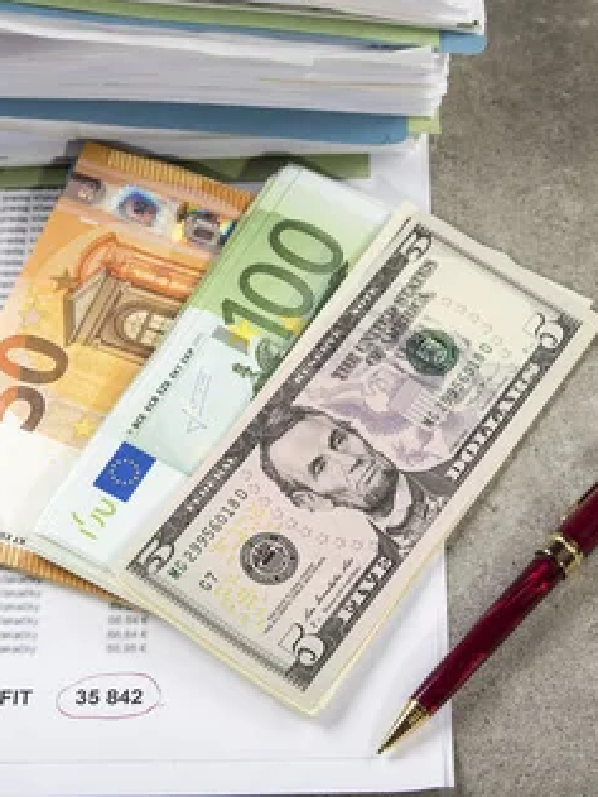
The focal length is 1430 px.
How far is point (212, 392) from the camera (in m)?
0.621
